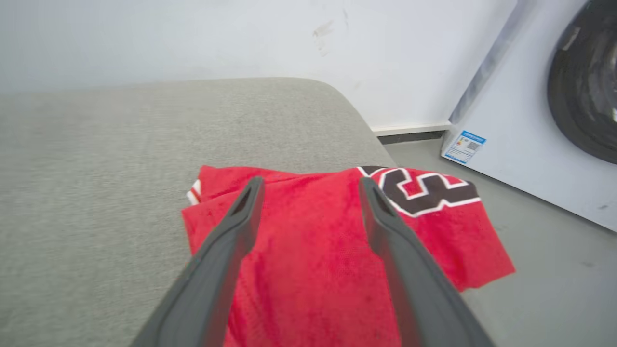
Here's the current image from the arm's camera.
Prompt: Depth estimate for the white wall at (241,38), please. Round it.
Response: 49 centimetres

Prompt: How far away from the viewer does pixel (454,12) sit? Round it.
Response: 56 centimetres

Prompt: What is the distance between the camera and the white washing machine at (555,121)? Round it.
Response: 61 centimetres

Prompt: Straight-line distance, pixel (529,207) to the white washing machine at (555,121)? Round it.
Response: 33 centimetres

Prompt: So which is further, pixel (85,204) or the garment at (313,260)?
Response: Pixel (85,204)

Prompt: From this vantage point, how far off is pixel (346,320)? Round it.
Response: 14 centimetres

